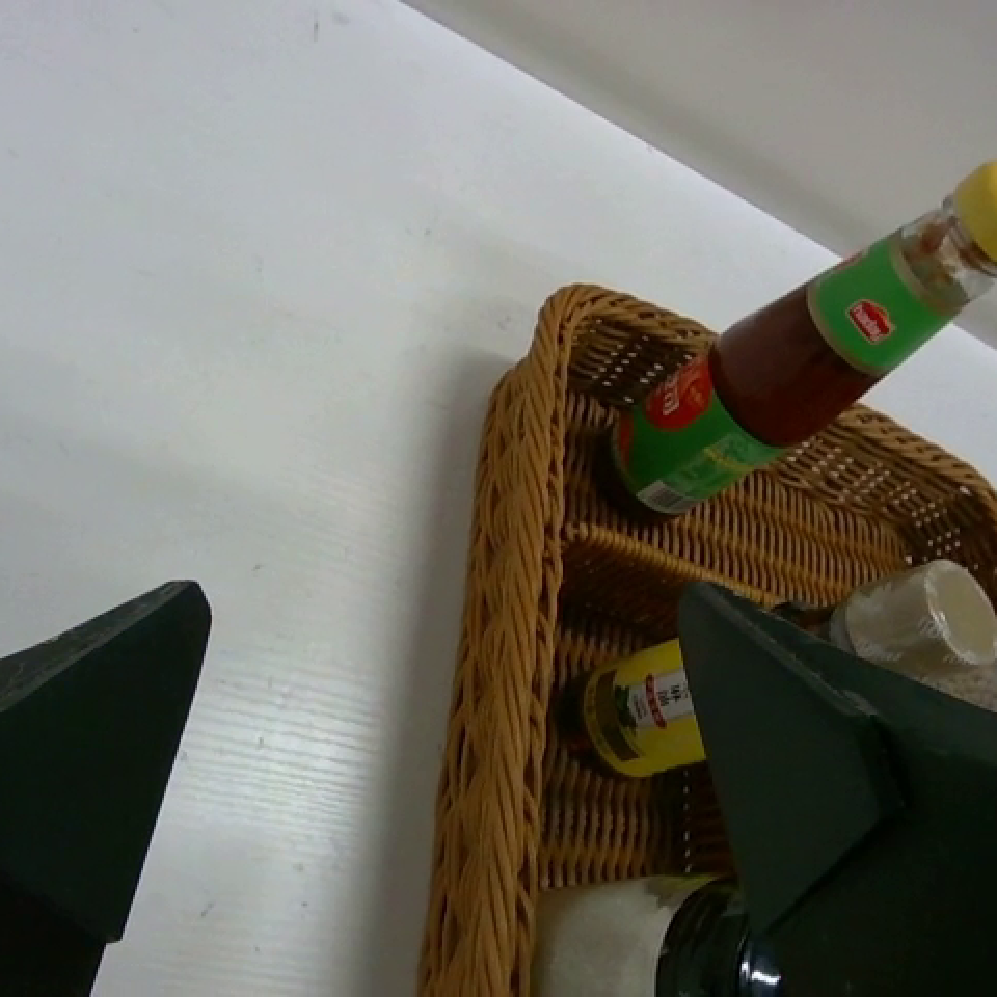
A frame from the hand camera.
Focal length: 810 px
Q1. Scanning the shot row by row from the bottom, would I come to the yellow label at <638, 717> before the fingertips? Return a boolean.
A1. True

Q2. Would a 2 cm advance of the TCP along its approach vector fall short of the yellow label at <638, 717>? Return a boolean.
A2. True

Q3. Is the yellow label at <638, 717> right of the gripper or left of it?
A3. right

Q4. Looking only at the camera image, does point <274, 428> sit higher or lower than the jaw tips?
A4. Higher

